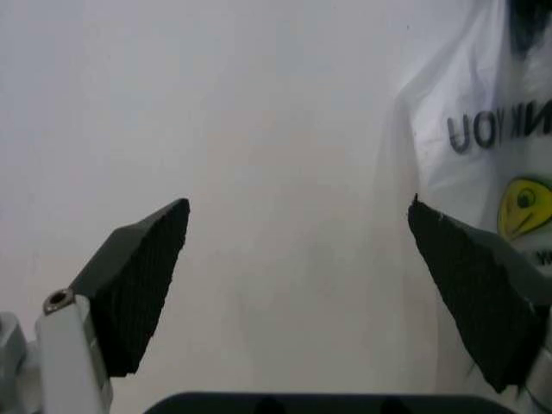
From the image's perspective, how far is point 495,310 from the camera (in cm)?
8.1

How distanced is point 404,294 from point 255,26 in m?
0.33

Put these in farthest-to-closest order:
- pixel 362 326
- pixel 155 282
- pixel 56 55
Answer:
1. pixel 362 326
2. pixel 56 55
3. pixel 155 282

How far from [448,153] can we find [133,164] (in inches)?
14.23

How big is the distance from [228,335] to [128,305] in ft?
1.07

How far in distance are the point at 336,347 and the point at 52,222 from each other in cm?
39.5

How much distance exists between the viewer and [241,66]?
1.080 feet

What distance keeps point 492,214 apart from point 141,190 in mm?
417

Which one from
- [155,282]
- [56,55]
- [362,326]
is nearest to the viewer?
[155,282]

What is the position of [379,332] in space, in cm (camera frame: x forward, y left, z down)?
(40.8, -15.4, 13.3)

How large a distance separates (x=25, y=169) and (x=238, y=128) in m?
0.25

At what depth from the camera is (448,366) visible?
12.32 inches

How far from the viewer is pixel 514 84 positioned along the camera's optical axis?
33.5cm

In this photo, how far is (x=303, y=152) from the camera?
353mm

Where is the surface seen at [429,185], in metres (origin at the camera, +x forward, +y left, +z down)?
(0.304, -0.168, -0.020)

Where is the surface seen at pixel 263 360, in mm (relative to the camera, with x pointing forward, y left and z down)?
(403, 15, 161)

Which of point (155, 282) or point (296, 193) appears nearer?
point (155, 282)

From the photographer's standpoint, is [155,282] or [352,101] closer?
[155,282]

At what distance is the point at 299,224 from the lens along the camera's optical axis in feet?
1.21

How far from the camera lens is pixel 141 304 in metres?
0.09

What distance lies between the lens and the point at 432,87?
317 mm

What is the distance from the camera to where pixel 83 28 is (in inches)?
12.11
